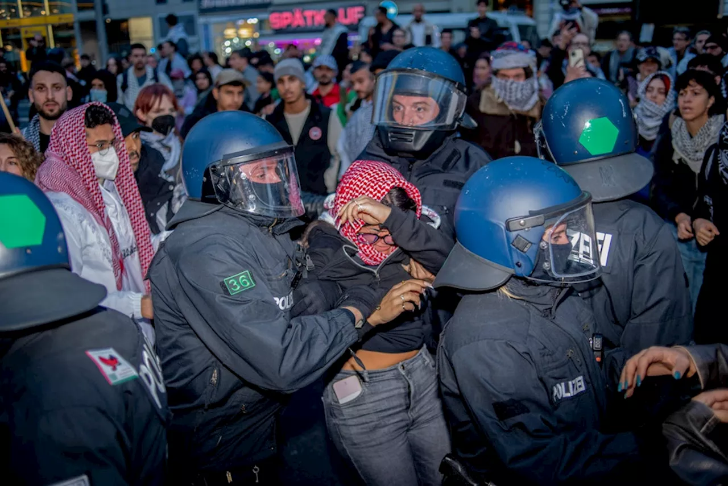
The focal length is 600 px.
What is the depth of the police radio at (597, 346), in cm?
226.8
